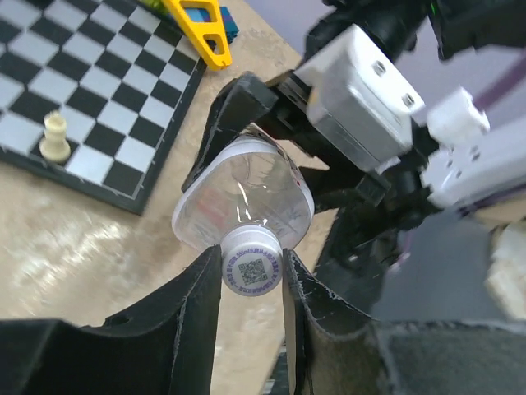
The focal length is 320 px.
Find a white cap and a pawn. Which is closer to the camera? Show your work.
White cap: pixel (252, 267), depth ≈ 14.1 cm
Pawn: pixel (55, 150), depth ≈ 31.1 cm
Compare the depths: 14.1 < 31.1
Answer: white cap
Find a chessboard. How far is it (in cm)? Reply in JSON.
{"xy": [108, 63], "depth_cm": 39.7}
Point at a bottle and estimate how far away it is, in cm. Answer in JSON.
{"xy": [249, 205], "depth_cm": 18.2}
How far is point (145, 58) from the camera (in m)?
0.431
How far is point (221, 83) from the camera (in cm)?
51.9
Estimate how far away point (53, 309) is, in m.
0.290
